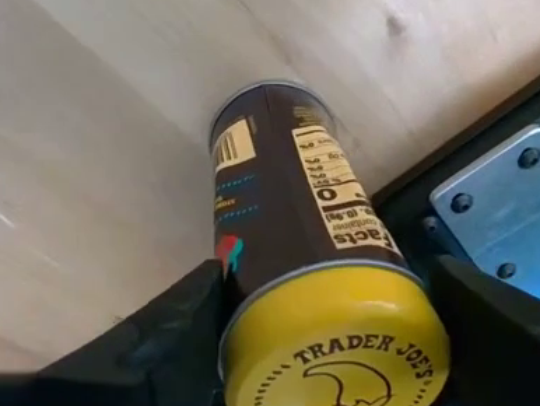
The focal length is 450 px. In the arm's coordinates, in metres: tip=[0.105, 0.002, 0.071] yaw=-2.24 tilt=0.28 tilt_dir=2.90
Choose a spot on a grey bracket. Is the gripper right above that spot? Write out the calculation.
Grey bracket: at (504, 203)
Spot straight below the gripper: (321, 283)
Gap right in the picture: about 0.092 m
Gap up in the picture: about -0.028 m, after correcting for the viewing angle (in raw pixels, the point is above the landing spot)
Picture right, in the arm's axes = (cos(yaw), sin(yaw)) = (cos(-2.24), sin(-2.24)) = (-0.620, -0.784)
Picture up, in the arm's axes = (-sin(yaw), cos(yaw)) = (0.784, -0.620)
Move = gap right * picture right + gap up * picture up = 0.092 * (-0.620, -0.784) + (-0.028) * (0.784, -0.620) = (-0.079, -0.055) m
New position = tip + move = (0.105, 0.002) + (-0.079, -0.055) = (0.026, -0.053) m
Length of the move = sqrt((-0.079)^2 + (-0.055)^2) = 0.096 m
Lined up (within 0.02 m)? 0.096 >= 0.02, so no
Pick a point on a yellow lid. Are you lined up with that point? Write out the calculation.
Yellow lid: at (336, 354)
Spot straight below the gripper: (321, 283)
Gap right in the picture: about -0.003 m
Gap up in the picture: about 0.008 m, after correcting for the viewing angle (in raw pixels, the point is below the landing spot)
Picture right, in the arm's axes = (cos(yaw), sin(yaw)) = (cos(-2.24), sin(-2.24)) = (-0.620, -0.784)
Picture up, in the arm's axes = (-sin(yaw), cos(yaw)) = (0.784, -0.620)
Move = gap right * picture right + gap up * picture up = -0.003 * (-0.620, -0.784) + 0.008 * (0.784, -0.620) = (0.008, -0.003) m
New position = tip + move = (0.105, 0.002) + (0.008, -0.003) = (0.113, -0.001) m
Length of the move = sqrt(0.008^2 + (-0.003)^2) = 0.009 m
Lined up (within 0.02 m)? 0.009 < 0.02, so yes
